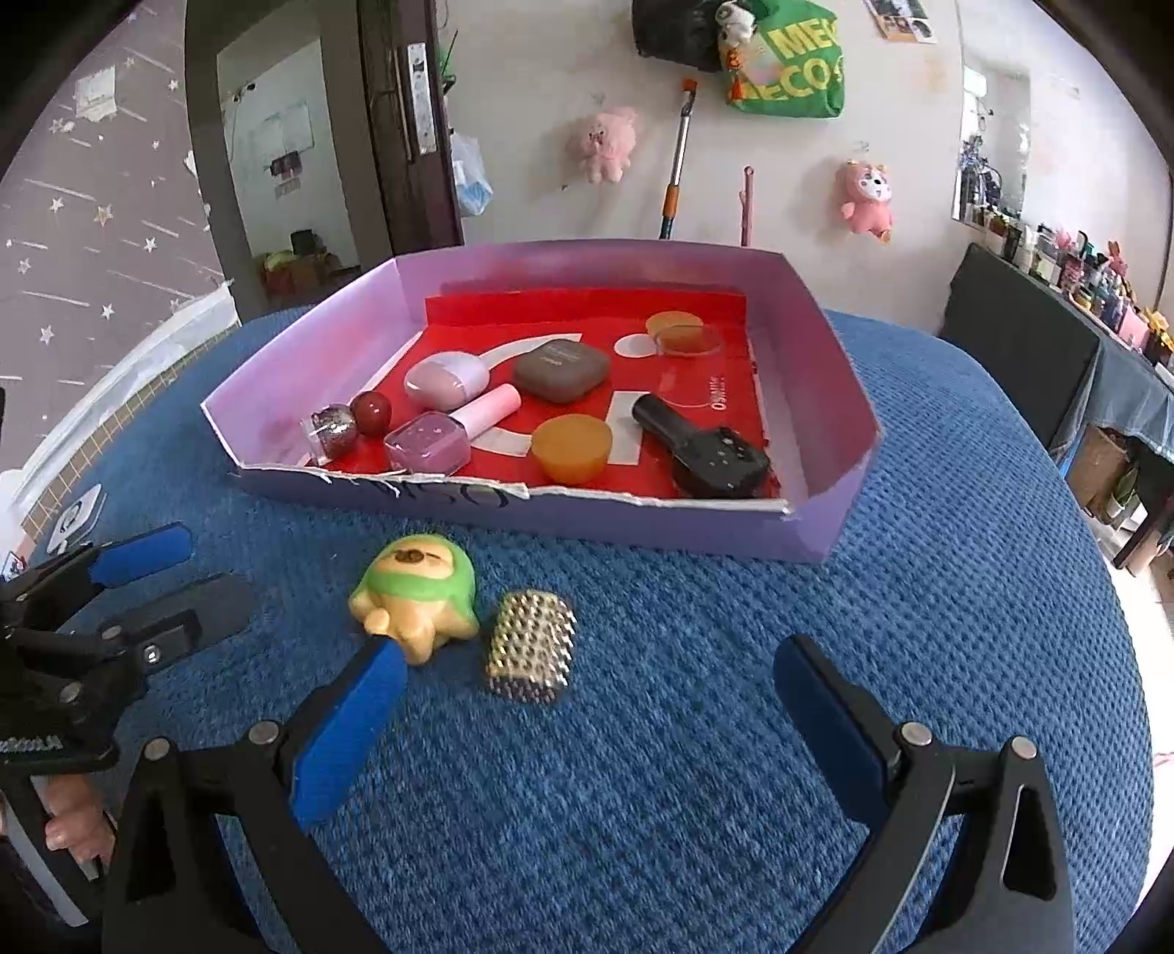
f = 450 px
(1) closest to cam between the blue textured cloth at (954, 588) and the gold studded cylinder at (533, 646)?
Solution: the gold studded cylinder
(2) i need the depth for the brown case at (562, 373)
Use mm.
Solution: roughly 246 mm
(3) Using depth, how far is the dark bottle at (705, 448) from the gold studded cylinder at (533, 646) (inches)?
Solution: roughly 4.4 in
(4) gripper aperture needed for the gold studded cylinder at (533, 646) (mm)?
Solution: roughly 27 mm
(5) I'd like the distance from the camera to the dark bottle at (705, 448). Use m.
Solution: roughly 0.187 m
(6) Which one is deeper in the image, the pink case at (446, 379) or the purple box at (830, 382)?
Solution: the pink case
